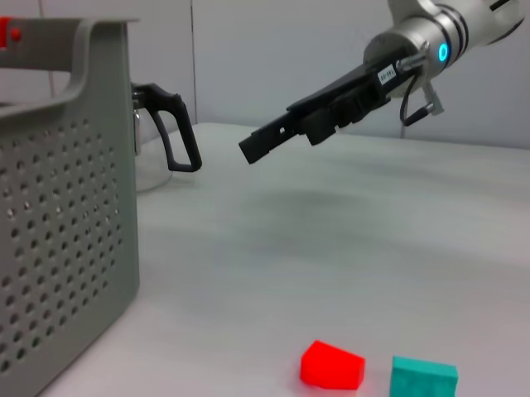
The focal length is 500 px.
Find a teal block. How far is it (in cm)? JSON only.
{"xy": [424, 381], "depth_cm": 25.7}
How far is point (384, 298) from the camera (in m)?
0.377
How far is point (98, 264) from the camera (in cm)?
30.3
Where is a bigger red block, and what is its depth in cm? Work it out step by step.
Position in the image: (331, 365)
Endpoints: (300, 358), (363, 379)
Apparent span = sqrt((363 - 300)^2 + (379 - 358)^2) = 66 px
Real span ≈ 3.6 cm
Depth = focal length * real span / apparent span = 500 * 3.6 / 66 = 27.3 cm
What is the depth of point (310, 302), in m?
0.371
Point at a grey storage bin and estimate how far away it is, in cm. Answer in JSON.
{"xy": [58, 249], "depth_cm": 26.7}
